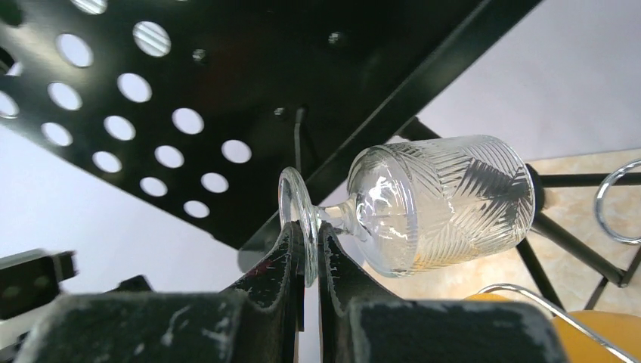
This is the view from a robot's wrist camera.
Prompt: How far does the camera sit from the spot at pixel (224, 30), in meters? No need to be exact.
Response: 0.21

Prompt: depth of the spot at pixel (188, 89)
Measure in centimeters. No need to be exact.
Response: 23

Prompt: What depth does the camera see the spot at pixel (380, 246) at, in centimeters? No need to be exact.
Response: 15

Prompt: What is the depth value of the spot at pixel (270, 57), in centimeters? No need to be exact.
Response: 21

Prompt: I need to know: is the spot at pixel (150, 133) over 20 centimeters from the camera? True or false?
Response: True

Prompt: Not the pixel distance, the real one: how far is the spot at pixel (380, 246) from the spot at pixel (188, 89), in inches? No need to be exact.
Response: 7

